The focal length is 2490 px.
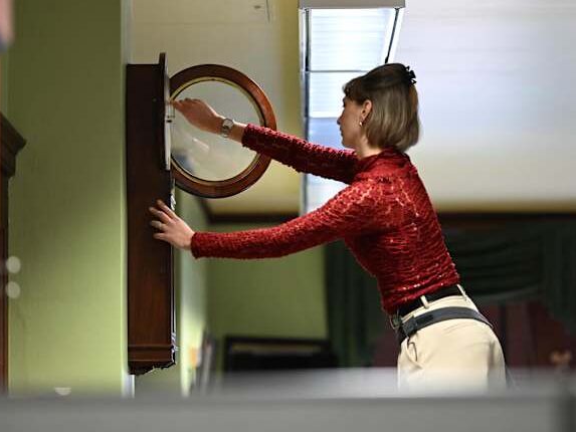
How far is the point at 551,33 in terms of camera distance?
963 cm

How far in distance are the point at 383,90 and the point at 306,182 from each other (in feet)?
27.5

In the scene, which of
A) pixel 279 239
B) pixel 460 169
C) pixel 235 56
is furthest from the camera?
pixel 460 169

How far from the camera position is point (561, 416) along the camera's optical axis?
101 inches

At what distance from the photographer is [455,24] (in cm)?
931

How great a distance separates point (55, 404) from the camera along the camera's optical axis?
251cm

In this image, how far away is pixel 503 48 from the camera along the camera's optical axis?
33.1 ft

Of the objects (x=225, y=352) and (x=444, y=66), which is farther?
(x=225, y=352)

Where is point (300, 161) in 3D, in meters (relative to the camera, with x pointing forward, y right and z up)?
(6.11, 0.03, 0.13)

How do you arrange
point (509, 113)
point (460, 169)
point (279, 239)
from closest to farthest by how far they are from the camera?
point (279, 239) → point (509, 113) → point (460, 169)

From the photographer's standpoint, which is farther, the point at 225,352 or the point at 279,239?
the point at 225,352

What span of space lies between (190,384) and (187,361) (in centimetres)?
47

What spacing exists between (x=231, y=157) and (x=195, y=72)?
25 cm

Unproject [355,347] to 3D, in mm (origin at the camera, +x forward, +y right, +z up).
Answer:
(18721, 507, -987)

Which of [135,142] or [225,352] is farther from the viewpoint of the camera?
[225,352]

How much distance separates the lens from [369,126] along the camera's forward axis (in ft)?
18.3

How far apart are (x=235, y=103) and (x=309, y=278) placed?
12.9m

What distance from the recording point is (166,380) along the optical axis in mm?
13826

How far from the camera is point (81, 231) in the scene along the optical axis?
627cm

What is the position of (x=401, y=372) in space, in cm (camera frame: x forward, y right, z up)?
(540, 25, -34)

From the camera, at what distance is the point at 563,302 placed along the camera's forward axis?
60.4 ft

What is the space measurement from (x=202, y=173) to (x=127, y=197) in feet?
0.96

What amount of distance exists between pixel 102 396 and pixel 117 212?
3.63 m
